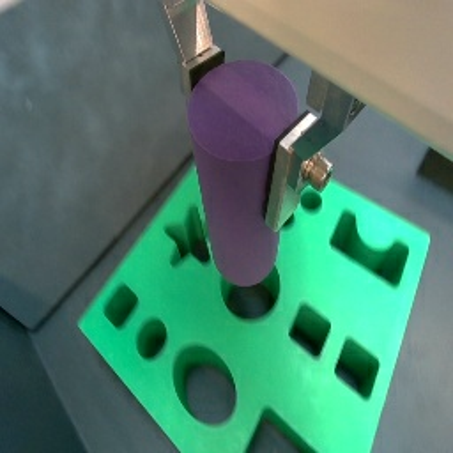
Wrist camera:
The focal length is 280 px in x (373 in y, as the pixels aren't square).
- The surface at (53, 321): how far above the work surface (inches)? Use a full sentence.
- The surface at (53, 321) is 0.0 inches above the work surface.
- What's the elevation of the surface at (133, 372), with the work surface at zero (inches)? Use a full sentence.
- Relative to the work surface, the height of the surface at (133, 372) is 2.0 inches.
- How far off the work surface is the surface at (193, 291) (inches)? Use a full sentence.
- Measured up from the work surface, the surface at (193, 291) is at 2.0 inches.
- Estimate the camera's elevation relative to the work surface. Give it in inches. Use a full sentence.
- The lens's height over the work surface is 11.0 inches.
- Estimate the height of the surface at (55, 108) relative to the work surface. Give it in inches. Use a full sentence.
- Measured up from the work surface, the surface at (55, 108) is at 3.9 inches.
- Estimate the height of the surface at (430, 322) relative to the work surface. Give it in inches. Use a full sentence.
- Measured up from the work surface, the surface at (430, 322) is at 0.0 inches.
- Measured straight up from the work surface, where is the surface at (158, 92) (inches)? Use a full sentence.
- Measured up from the work surface, the surface at (158, 92) is at 2.4 inches.
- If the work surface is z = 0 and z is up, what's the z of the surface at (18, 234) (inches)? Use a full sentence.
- The surface at (18, 234) is 2.3 inches above the work surface.
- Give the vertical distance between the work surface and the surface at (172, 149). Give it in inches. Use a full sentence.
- Relative to the work surface, the height of the surface at (172, 149) is 0.7 inches.
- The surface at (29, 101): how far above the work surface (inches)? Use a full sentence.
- Measured up from the work surface, the surface at (29, 101) is at 4.5 inches.
